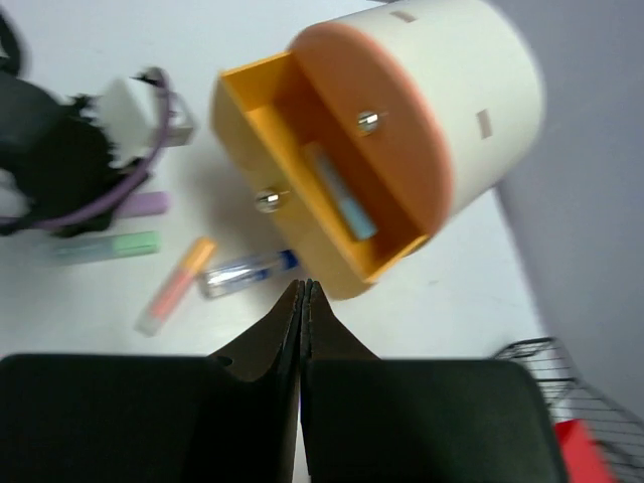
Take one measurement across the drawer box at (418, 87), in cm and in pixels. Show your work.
True size ≈ 28.5 cm
Endpoints: (261, 206), (507, 21)
Size in the image = √((507 - 261)² + (206 - 21)²) = 308 px
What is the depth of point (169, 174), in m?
0.468
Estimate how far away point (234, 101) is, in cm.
33.2
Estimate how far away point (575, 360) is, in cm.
56.0
